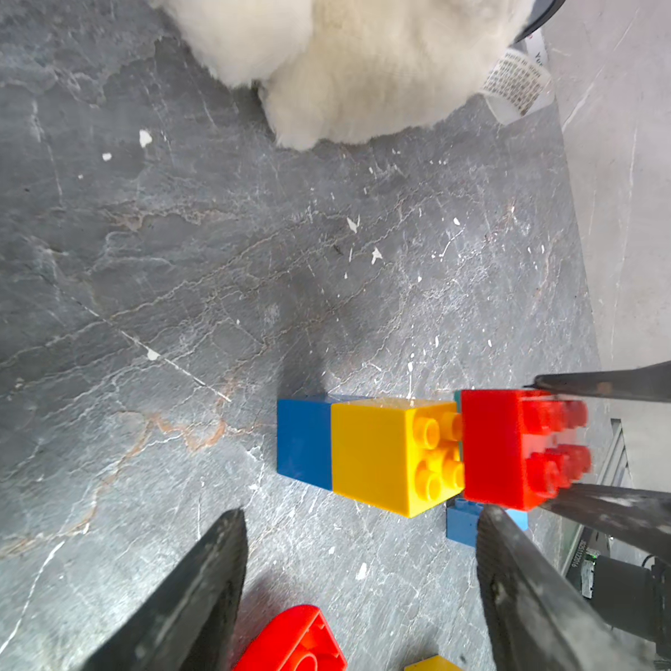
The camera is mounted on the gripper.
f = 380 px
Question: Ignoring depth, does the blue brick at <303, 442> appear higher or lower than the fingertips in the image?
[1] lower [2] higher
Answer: [2] higher

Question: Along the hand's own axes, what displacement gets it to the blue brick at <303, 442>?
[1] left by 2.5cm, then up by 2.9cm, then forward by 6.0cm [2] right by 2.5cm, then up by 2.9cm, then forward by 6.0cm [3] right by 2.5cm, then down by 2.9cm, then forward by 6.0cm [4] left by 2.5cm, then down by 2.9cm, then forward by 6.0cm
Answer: [4] left by 2.5cm, then down by 2.9cm, then forward by 6.0cm

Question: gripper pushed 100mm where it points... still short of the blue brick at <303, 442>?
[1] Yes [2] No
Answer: [2] No

